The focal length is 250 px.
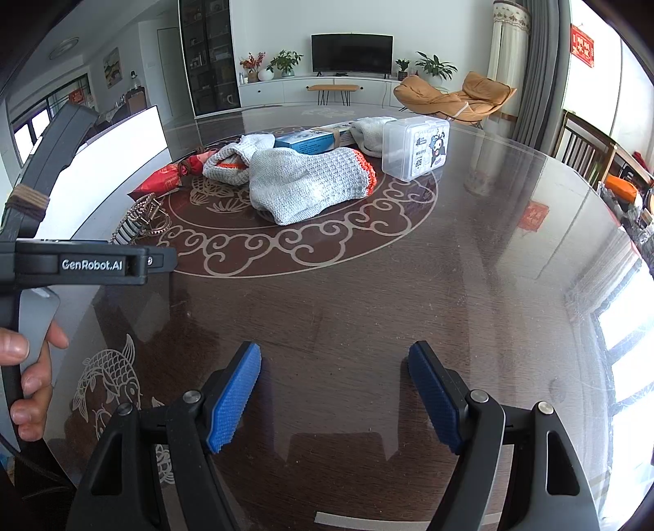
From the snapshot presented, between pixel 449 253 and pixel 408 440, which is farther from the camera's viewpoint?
pixel 449 253

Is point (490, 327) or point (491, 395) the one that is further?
point (490, 327)

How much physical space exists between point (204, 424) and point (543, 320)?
20.1 cm

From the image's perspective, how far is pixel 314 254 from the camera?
0.170 metres

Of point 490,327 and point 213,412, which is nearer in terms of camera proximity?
point 213,412

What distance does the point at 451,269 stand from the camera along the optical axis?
0.159 meters

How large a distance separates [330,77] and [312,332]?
9.543ft

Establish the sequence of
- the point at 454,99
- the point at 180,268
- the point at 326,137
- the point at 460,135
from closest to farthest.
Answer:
1. the point at 180,268
2. the point at 326,137
3. the point at 460,135
4. the point at 454,99

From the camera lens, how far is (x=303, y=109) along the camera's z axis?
1.524ft

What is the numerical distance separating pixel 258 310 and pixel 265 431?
6.9 cm

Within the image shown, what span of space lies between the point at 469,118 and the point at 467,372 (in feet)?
6.211

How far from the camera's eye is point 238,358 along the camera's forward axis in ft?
0.326

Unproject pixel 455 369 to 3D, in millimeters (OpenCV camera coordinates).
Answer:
(66, 47, 116)

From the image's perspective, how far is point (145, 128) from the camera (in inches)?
12.17

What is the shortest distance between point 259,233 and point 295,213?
0.106ft

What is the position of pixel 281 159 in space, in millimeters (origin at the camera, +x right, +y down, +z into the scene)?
(-38, -93, 175)

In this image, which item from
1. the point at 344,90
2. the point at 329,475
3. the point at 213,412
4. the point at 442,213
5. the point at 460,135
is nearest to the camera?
the point at 213,412

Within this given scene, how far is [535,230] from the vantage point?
0.629 ft

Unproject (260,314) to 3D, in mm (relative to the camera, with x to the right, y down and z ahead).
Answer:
(-40, 20, 140)

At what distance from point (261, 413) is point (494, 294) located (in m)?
0.159

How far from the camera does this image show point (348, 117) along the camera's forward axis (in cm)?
40.8

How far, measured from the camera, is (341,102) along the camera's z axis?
2.238 m

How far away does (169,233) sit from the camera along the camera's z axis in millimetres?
193
